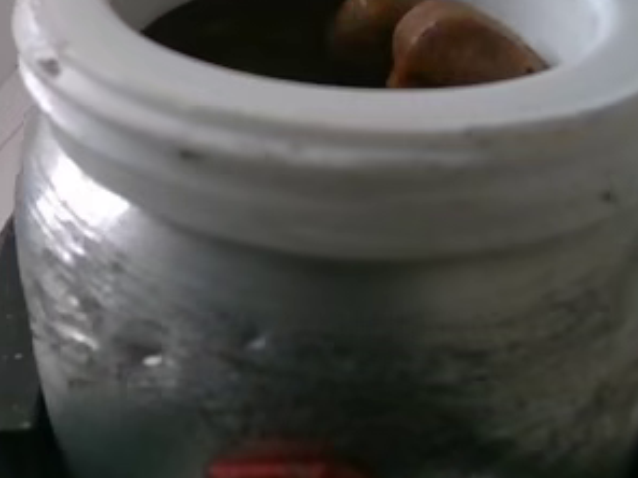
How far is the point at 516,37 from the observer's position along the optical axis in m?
0.063

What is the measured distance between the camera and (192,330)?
0.054 metres

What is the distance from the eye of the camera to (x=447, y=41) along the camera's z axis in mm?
61

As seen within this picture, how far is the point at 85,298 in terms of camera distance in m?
0.055

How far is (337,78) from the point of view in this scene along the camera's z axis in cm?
6.9

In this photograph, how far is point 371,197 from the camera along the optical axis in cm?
5.3

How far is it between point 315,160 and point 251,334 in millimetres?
12

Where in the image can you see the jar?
(348, 272)

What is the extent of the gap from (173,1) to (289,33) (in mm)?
10

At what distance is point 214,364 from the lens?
0.180 feet

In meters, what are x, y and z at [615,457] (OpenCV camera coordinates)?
(0.021, 0.016, 0.067)

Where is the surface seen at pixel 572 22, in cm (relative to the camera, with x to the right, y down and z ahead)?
(1.8, -1.5, 6.1)

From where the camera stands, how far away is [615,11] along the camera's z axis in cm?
6.0

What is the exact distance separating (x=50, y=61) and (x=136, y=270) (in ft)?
0.047
